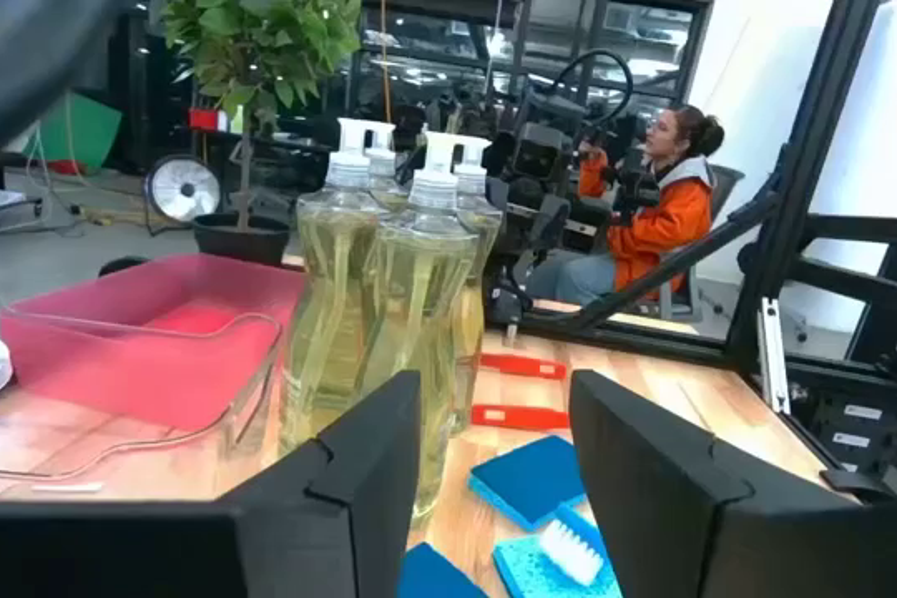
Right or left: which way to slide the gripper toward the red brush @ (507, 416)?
right
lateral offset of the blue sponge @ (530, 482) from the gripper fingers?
1.9 in to the right
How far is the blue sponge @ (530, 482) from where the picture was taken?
15.7 in
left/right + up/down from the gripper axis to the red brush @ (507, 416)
1.6 in to the right, 8.3 in down
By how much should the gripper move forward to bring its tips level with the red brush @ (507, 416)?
13.2 in
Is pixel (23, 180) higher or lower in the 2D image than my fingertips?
higher
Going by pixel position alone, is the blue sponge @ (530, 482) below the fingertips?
yes
